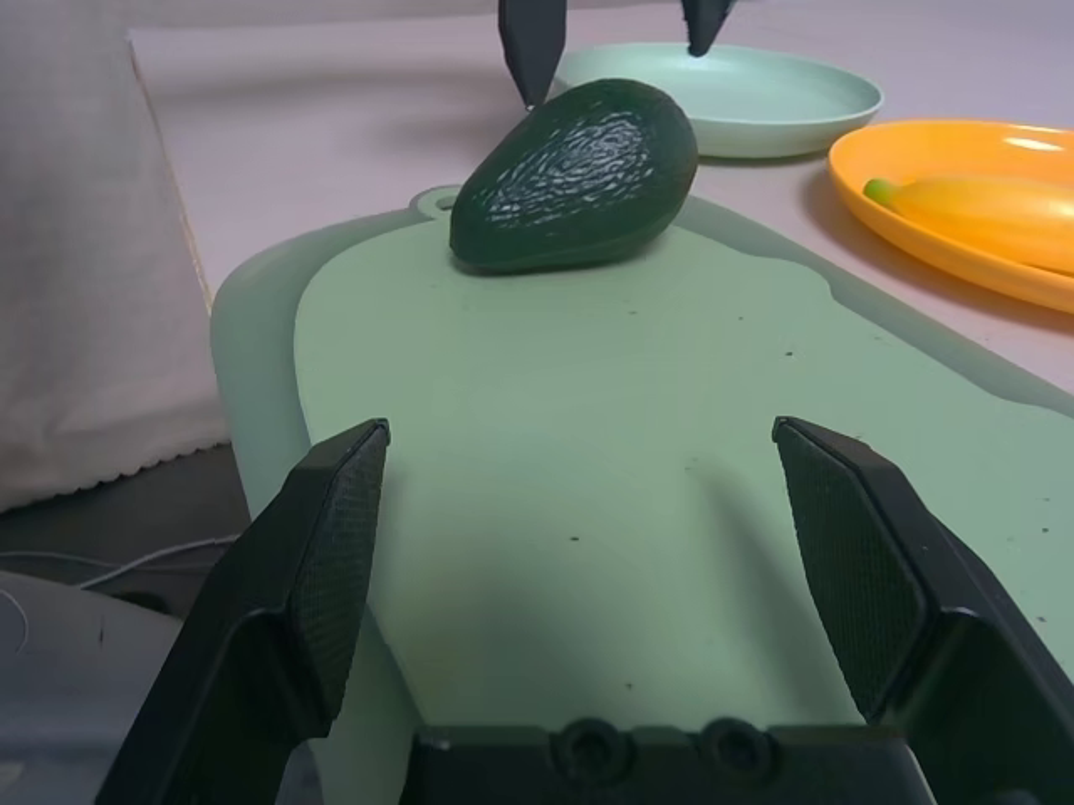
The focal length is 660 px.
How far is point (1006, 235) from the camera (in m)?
0.247
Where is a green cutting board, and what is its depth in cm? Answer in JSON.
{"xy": [588, 549], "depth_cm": 14.8}
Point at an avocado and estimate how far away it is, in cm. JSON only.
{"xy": [591, 176], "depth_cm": 22.2}
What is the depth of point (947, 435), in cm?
17.6
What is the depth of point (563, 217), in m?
0.223
